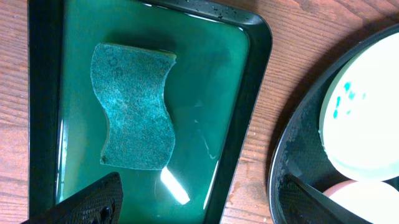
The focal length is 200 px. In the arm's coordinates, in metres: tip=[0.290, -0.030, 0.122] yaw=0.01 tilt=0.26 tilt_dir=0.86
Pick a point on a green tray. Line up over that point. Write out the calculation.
Green tray: pixel (212, 81)
Spot straight below the gripper: (179, 112)
Error right in the image ≈ 0.034 m
Error up in the image ≈ 0.034 m
Image right, in the arm's axes = (cos(yaw), sin(yaw)) = (cos(0.01), sin(0.01)) = (1.000, 0.010)
Image up, in the arm's axes = (-sin(yaw), cos(yaw)) = (-0.010, 1.000)
Move = error right × image right + error up × image up = 0.034 × (1.000, 0.010) + 0.034 × (-0.010, 1.000) = (0.034, 0.034) m
Target = tip + move = (0.290, -0.030) + (0.034, 0.034) = (0.324, 0.004) m
Length of the move = √(0.034² + 0.034²) = 0.048 m
Lined up before moving (within 0.02 m)? 0.048 ≥ 0.02, so no
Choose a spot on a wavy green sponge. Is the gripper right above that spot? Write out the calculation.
Wavy green sponge: pixel (133, 109)
Spot straight below the gripper: (179, 112)
Error right in the image ≈ -0.044 m
Error up in the image ≈ 0.012 m
Image right, in the arm's axes = (cos(yaw), sin(yaw)) = (cos(0.01), sin(0.01)) = (1.000, 0.010)
Image up, in the arm's axes = (-sin(yaw), cos(yaw)) = (-0.010, 1.000)
Move = error right × image right + error up × image up = -0.044 × (1.000, 0.010) + 0.012 × (-0.010, 1.000) = (-0.044, 0.012) m
Target = tip + move = (0.290, -0.030) + (-0.044, 0.012) = (0.246, -0.018) m
Length of the move = √((-0.044)² + 0.012²) = 0.046 m
Lined up (within 0.02 m)? 0.046 ≥ 0.02, so no
